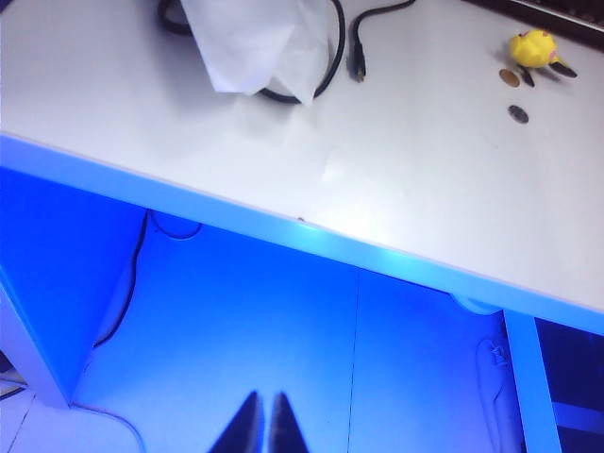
1. What's the distance to the surface at (x=401, y=121) from the camera position?
Options: 556 mm | 1070 mm | 289 mm
289 mm
2. How far does the camera sit from the surface at (x=285, y=329)?
Options: 5592 mm | 981 mm | 1752 mm | 3130 mm
981 mm
3. Estimate the distance between the camera and the doll at (x=535, y=48).
Options: 368 mm | 767 mm
368 mm
4. Along the viewing direction, how far away is the surface at (x=458, y=63)?
Options: 751 mm | 354 mm | 515 mm | 1094 mm
354 mm
5. How much farther from the viewer is the surface at (x=380, y=365) than the surface at (x=24, y=244)?
Options: 654 mm | 314 mm
654 mm
